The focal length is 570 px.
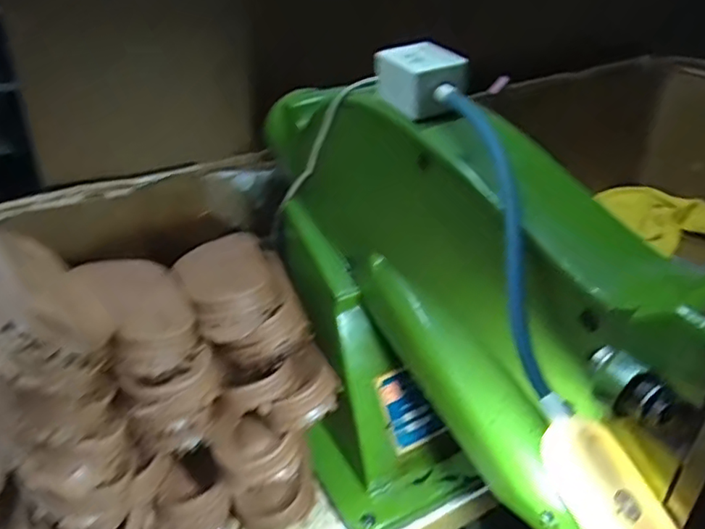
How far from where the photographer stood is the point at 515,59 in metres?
0.984

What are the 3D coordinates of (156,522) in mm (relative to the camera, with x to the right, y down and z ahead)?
(-166, 218, 487)

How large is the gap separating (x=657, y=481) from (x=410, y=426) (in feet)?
0.973

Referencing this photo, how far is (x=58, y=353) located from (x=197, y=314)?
12.3 centimetres

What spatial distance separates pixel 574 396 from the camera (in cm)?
29.4

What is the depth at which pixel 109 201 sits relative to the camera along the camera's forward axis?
1.962ft

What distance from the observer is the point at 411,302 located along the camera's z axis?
0.440 meters

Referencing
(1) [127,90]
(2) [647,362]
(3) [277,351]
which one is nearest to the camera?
(2) [647,362]

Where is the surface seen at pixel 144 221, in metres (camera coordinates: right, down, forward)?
(-0.229, -0.047, 0.632)

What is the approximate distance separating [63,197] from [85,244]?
5.3cm

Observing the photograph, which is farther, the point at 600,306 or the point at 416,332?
the point at 416,332

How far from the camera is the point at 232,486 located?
0.464m

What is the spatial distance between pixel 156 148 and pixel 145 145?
0.045 ft

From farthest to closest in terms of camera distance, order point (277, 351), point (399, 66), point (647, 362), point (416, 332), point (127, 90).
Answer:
point (127, 90)
point (277, 351)
point (416, 332)
point (399, 66)
point (647, 362)

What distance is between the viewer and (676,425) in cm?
22.5

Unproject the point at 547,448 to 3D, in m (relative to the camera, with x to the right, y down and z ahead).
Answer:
(0.083, 0.078, 0.244)

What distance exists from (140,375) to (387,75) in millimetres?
268

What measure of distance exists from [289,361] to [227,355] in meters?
0.052

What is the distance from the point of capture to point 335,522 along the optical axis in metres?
0.525

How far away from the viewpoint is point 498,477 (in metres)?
0.373

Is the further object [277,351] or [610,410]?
[277,351]

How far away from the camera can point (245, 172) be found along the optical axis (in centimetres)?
67.3

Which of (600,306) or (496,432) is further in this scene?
(496,432)
